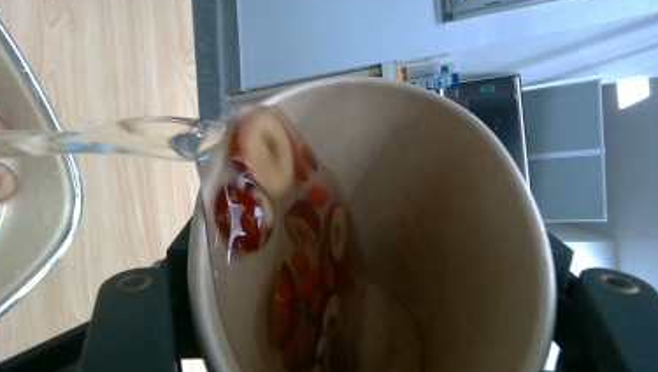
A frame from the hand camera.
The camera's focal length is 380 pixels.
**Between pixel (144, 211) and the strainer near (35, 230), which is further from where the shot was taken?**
pixel (144, 211)

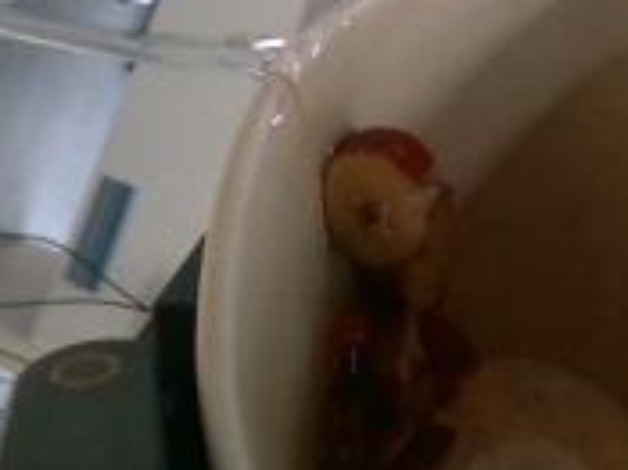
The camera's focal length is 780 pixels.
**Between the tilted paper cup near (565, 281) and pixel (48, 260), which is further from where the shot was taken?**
pixel (48, 260)

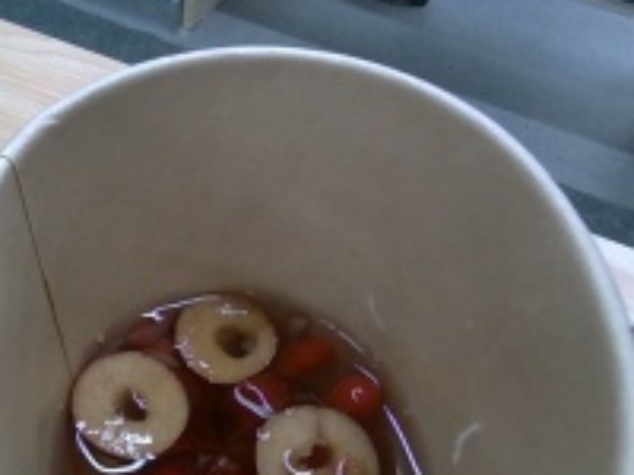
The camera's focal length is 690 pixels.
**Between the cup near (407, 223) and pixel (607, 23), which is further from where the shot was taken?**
pixel (607, 23)

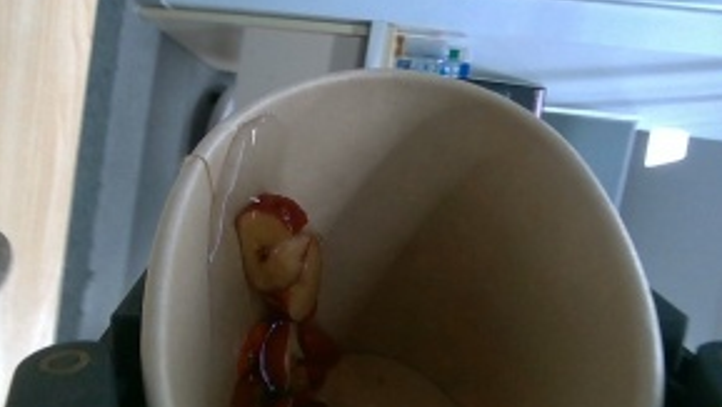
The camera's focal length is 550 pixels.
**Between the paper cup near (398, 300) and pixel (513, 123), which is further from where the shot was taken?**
paper cup near (398, 300)

